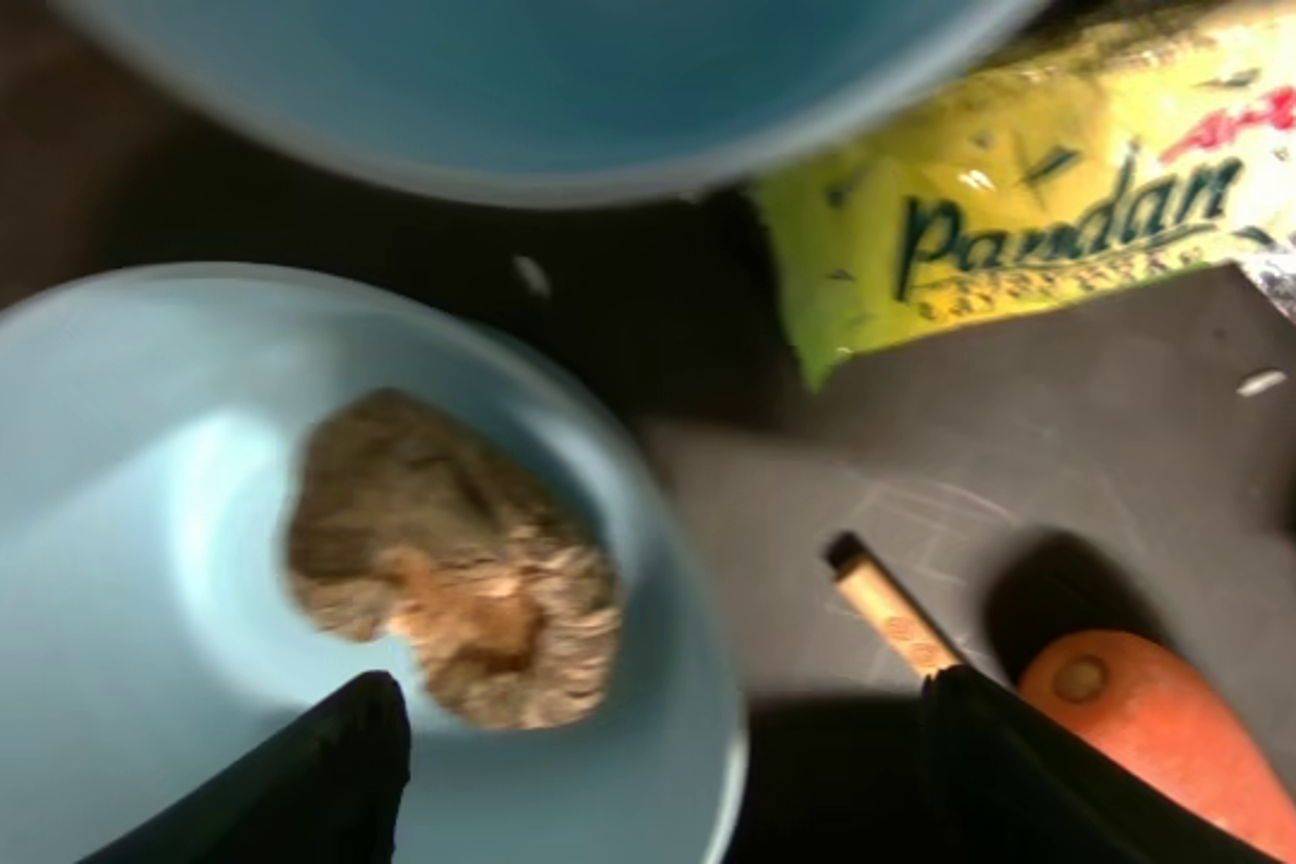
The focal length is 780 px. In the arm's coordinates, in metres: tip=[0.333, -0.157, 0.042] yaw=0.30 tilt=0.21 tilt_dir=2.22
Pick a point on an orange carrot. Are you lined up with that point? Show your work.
Orange carrot: at (1110, 685)
Where the gripper would land: (679, 555)
Offset right in the image ≈ 0.067 m
Offset up in the image ≈ -0.009 m
Image right, in the arm's axes = (cos(yaw), sin(yaw)) = (cos(0.30), sin(0.30)) = (0.955, 0.296)
Image up, in the arm's axes = (-sin(yaw), cos(yaw)) = (-0.296, 0.955)
Move = offset right × image right + offset up × image up = 0.067 × (0.955, 0.296) + (-0.009) × (-0.296, 0.955) = (0.067, 0.011) m
Goal = tip + move = (0.333, -0.157) + (0.067, 0.011) = (0.400, -0.146) m
Distance to move = √(0.067² + 0.011²) = 0.068 m
Lined up (within 0.02 m)? 0.068 ≥ 0.02, so no
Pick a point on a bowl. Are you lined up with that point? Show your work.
Bowl: at (123, 716)
Where the gripper would land: (679, 555)
Offset right in the image ≈ -0.091 m
Offset up in the image ≈ -0.022 m
Image right, in the arm's axes = (cos(yaw), sin(yaw)) = (cos(0.30), sin(0.30)) = (0.955, 0.296)
Image up, in the arm's axes = (-sin(yaw), cos(yaw)) = (-0.296, 0.955)
Move = offset right × image right + offset up × image up = -0.091 × (0.955, 0.296) + (-0.022) × (-0.296, 0.955) = (-0.080, -0.048) m
Goal = tip + move = (0.333, -0.157) + (-0.080, -0.048) = (0.253, -0.205) m
Distance to move = √((-0.080)² + (-0.048)²) = 0.093 m
Lined up (within 0.02 m)? 0.093 ≥ 0.02, so no
